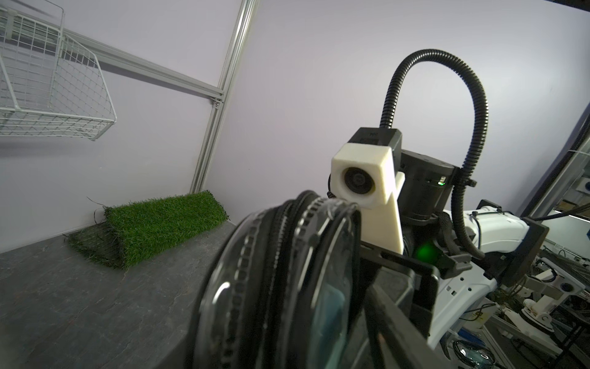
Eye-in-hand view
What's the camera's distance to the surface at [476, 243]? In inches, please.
10.1 inches.

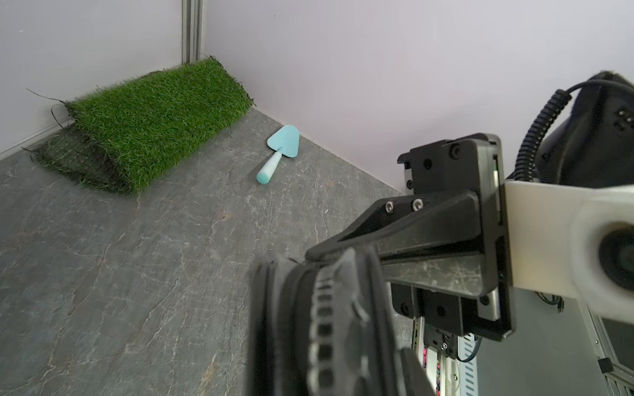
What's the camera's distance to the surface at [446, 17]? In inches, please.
20.8 inches.

